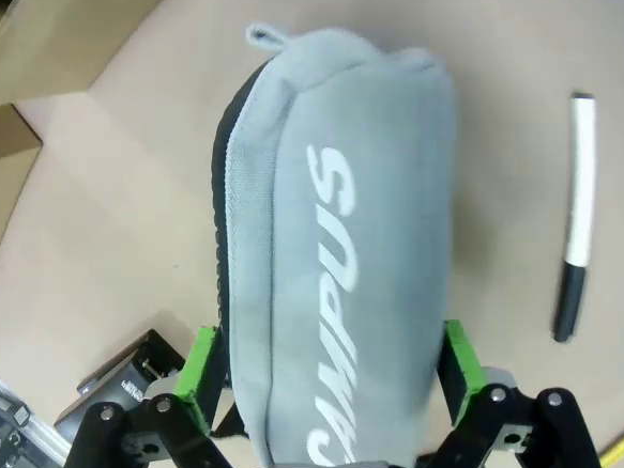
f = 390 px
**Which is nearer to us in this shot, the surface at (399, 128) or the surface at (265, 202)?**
The surface at (399, 128)

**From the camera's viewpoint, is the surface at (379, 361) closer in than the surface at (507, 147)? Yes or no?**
Yes

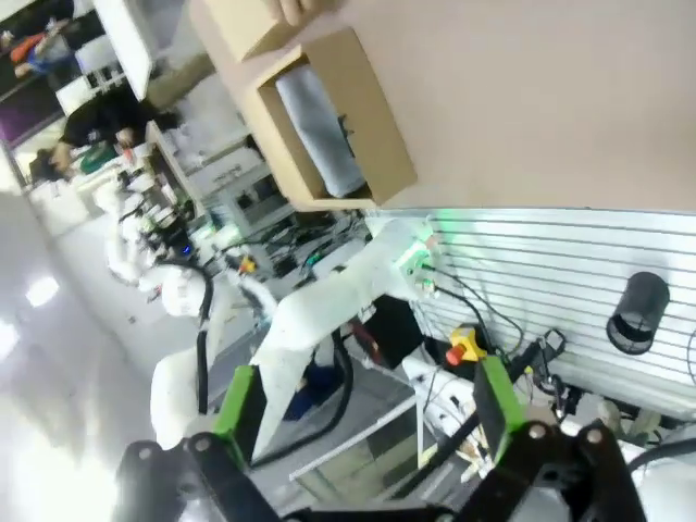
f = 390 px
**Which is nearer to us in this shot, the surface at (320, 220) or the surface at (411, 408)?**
The surface at (411, 408)

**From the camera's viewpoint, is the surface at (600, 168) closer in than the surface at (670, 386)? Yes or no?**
Yes

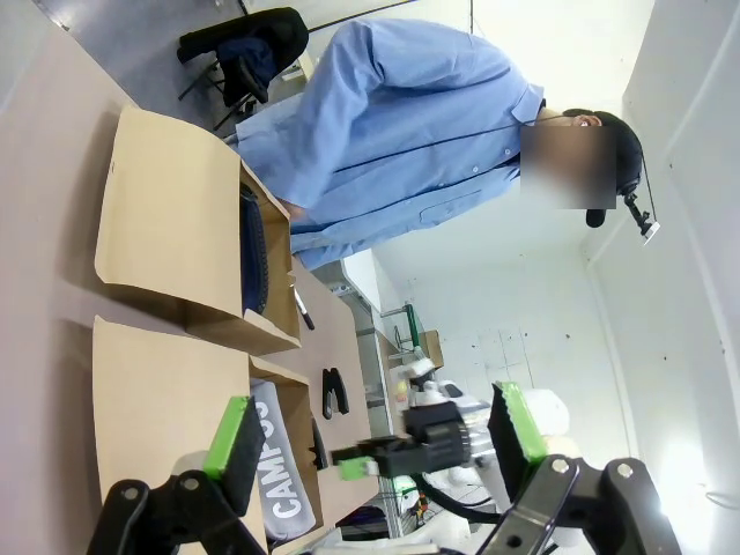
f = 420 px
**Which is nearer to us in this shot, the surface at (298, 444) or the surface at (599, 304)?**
The surface at (298, 444)

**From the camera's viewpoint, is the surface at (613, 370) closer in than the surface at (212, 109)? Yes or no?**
No

